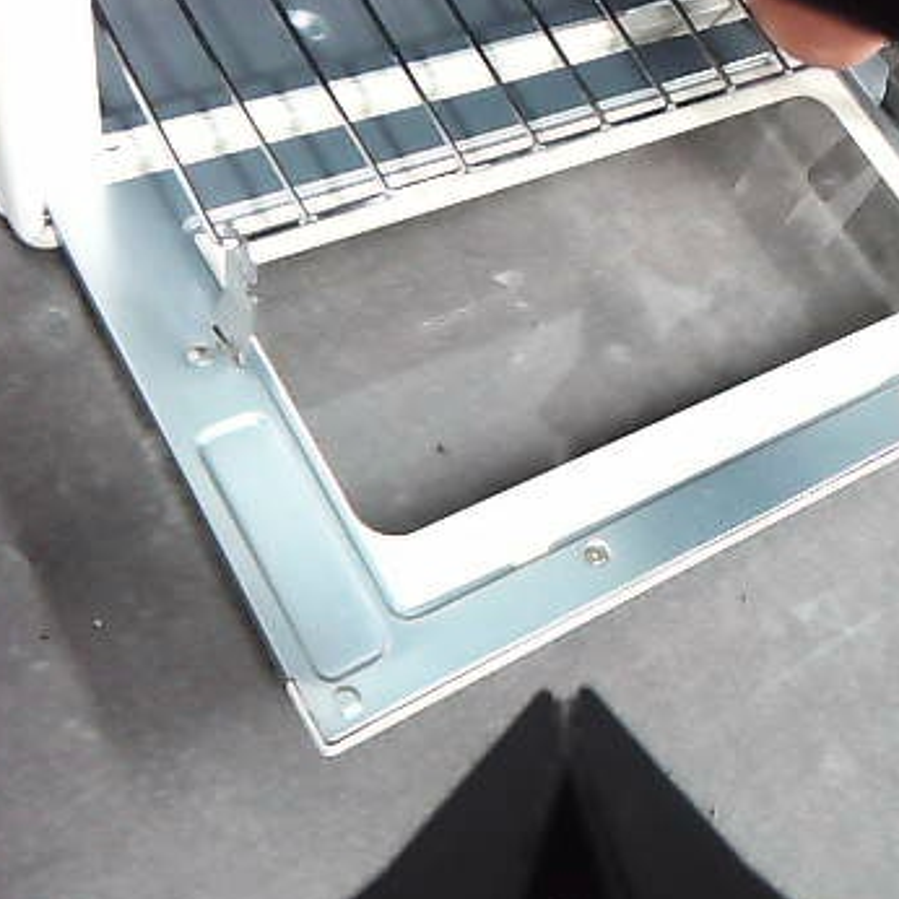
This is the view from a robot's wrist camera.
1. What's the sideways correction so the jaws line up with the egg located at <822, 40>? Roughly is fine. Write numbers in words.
Right by eight centimetres
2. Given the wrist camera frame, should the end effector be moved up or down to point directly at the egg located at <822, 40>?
Up
